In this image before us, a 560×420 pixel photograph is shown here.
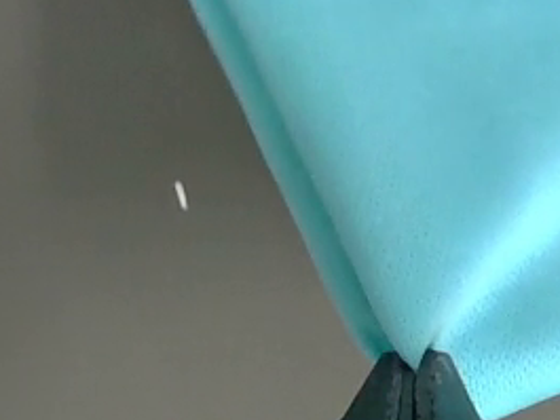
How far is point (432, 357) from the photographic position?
0.14 m

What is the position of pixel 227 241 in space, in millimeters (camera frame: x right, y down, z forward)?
(-15, 9, 245)

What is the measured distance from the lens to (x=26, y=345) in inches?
9.08

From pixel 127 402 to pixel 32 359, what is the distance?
2.9 centimetres

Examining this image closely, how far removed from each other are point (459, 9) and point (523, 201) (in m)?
0.06

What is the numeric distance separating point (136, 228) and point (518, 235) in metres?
0.11

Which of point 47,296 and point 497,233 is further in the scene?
point 47,296

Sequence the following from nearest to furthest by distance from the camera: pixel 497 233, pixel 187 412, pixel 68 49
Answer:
pixel 497 233 < pixel 68 49 < pixel 187 412

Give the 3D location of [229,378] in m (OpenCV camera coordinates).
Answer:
(-0.015, 0.051, 0.252)

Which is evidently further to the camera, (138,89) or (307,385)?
(307,385)

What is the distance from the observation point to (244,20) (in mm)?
188

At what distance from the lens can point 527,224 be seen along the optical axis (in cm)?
17.3

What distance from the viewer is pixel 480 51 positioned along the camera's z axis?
0.20 metres

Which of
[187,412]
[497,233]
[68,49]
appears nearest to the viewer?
[497,233]

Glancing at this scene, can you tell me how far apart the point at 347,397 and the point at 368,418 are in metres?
0.17

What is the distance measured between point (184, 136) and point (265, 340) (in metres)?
0.07

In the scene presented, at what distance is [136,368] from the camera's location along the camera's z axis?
24.2cm

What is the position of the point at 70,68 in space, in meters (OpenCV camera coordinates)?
(-0.052, -0.036, 0.223)

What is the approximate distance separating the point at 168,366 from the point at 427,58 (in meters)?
0.12

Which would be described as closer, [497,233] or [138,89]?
[497,233]

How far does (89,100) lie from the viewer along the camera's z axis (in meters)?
0.23

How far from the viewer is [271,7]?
19.0 centimetres

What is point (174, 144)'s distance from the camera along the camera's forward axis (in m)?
0.23
